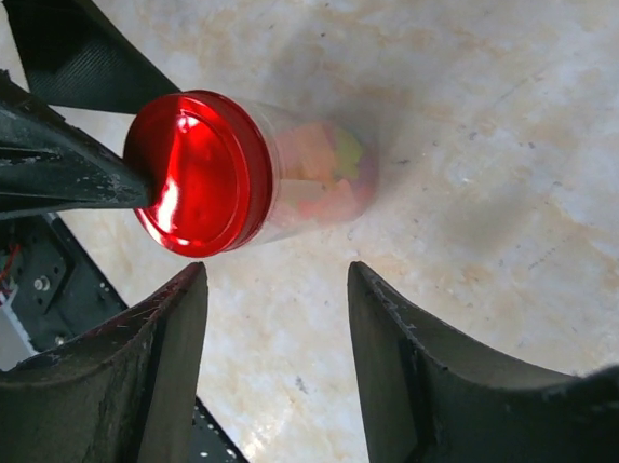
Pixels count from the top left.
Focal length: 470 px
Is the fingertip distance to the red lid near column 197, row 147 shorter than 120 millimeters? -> yes
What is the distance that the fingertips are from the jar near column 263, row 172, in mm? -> approx. 38 millimeters
